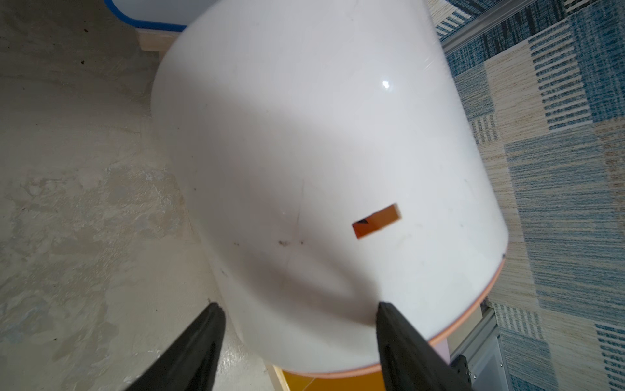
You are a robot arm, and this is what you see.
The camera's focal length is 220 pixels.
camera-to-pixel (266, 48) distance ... 89 millimetres.
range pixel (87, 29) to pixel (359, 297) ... 364 millimetres.
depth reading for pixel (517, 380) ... 610 millimetres.
